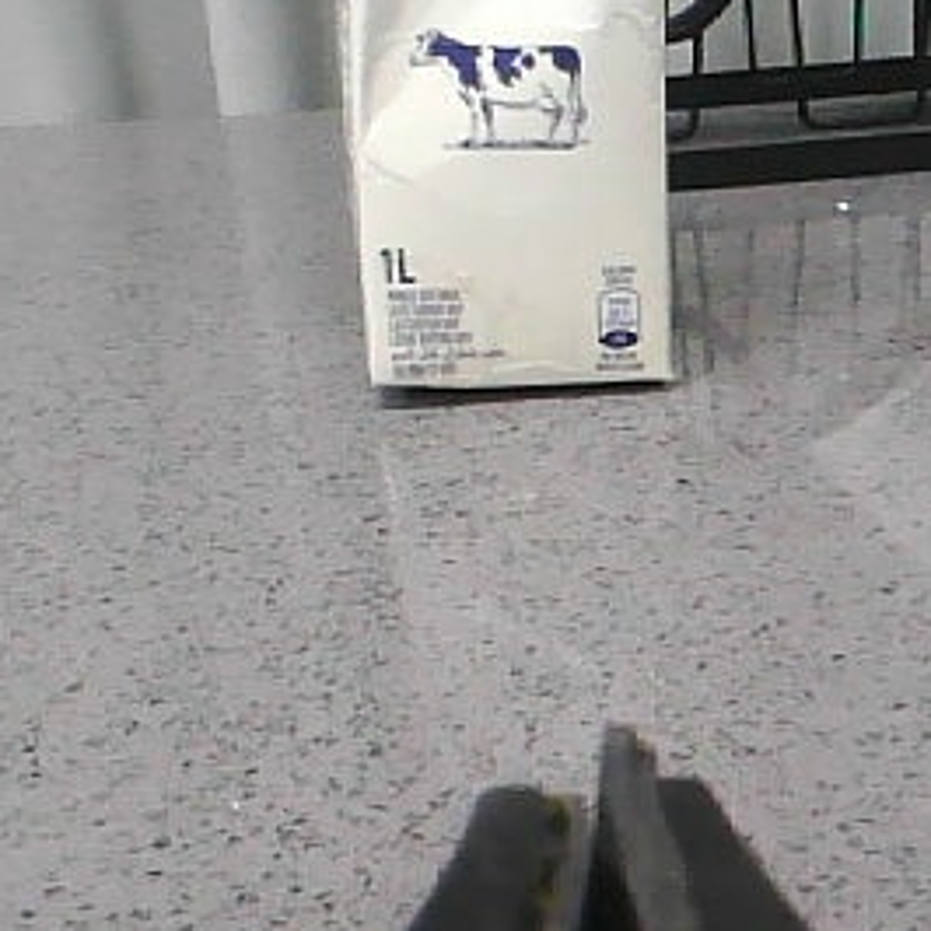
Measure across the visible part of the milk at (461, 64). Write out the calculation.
Real size: about 7.2 cm
Opposite edges: (343, 68), (661, 59)
Size in pixels = sqrt((661 - 343)^2 + (68 - 59)^2) = 318 px
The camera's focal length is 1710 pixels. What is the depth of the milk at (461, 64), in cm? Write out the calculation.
Distance from the camera = focal length * real size / size in pixels = 1710 * 7.2 / 318 = 38.7 cm
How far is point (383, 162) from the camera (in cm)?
39.7
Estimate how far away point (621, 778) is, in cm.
12.0
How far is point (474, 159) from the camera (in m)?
0.40
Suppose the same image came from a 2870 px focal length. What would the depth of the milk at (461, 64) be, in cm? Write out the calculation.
Distance from the camera = focal length * real size / size in pixels = 2870 * 7.2 / 318 = 65.0 cm
